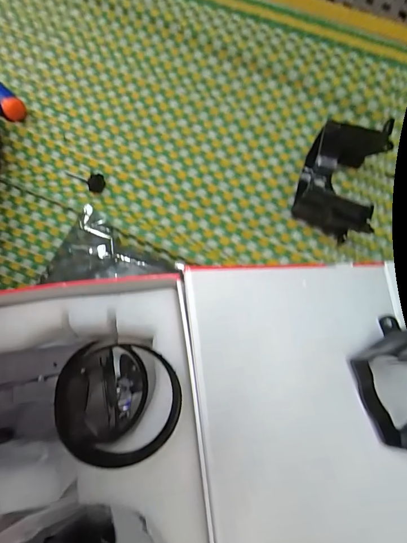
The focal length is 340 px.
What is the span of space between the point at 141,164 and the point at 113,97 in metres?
0.093

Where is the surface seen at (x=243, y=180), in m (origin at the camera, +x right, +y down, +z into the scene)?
(0.045, -0.101, 0.376)

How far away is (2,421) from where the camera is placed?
9.65 inches

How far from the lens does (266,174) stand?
1.237 feet

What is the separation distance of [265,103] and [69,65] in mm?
240

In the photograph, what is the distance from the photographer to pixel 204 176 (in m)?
0.377

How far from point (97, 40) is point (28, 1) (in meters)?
0.108

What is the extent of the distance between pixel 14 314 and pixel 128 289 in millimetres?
94

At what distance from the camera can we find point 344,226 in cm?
34.6

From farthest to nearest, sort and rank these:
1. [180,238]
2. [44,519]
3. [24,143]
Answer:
[24,143], [180,238], [44,519]

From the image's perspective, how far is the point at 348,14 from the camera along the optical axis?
404mm

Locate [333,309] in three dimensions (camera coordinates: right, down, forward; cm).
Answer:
(11.4, 3.3, 29.7)

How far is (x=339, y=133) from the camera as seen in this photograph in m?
0.316

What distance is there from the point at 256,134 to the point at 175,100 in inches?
4.01

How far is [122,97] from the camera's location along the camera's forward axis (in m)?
0.398

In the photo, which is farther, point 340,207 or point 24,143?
point 24,143

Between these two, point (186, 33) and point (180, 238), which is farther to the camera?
point (186, 33)

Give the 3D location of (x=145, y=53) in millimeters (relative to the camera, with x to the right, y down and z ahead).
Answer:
(-69, -261, 407)

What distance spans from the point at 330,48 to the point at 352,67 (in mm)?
36

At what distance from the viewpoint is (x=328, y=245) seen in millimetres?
362

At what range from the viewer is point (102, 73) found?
0.405 m

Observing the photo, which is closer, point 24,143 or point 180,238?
point 180,238

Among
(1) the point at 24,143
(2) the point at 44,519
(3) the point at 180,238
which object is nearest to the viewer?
(2) the point at 44,519
